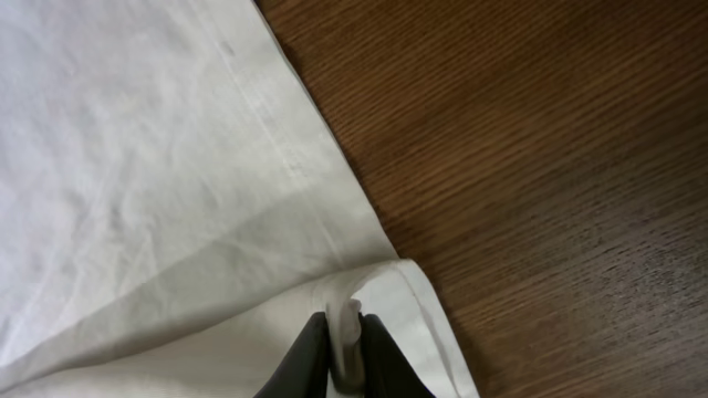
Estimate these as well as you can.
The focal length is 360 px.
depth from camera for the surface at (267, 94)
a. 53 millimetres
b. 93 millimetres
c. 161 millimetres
c. 161 millimetres
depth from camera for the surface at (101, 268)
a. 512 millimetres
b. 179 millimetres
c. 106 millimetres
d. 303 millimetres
b. 179 millimetres
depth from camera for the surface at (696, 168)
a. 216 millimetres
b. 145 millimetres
b. 145 millimetres
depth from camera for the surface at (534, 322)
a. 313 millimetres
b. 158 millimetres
b. 158 millimetres
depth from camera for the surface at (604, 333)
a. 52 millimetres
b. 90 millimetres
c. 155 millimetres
c. 155 millimetres
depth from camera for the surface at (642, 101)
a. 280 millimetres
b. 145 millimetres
b. 145 millimetres
